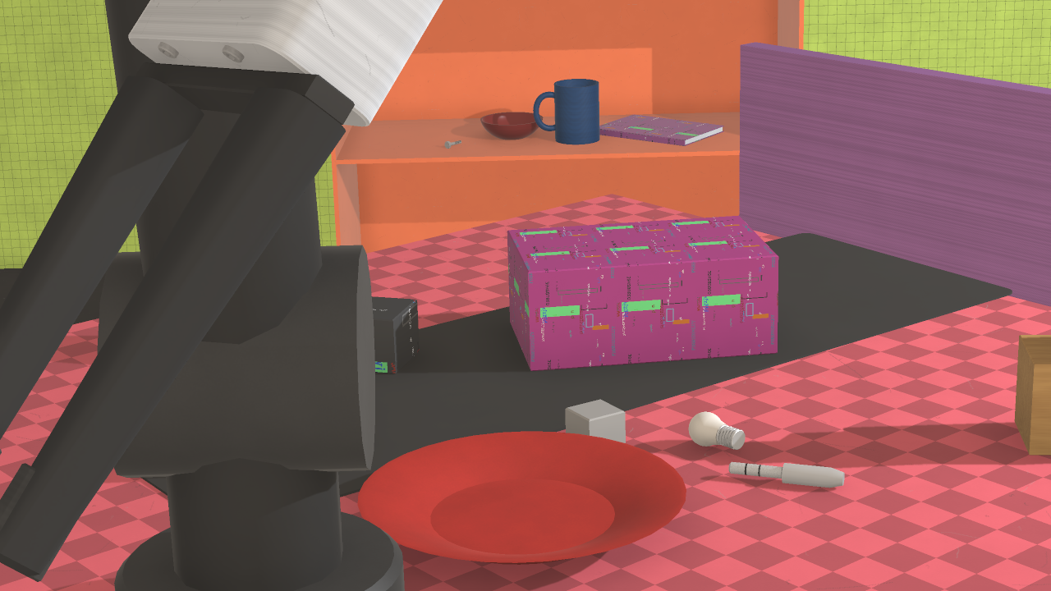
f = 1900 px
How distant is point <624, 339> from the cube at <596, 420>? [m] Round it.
0.15
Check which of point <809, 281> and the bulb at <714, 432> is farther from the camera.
point <809, 281>
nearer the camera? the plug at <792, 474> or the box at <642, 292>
plug
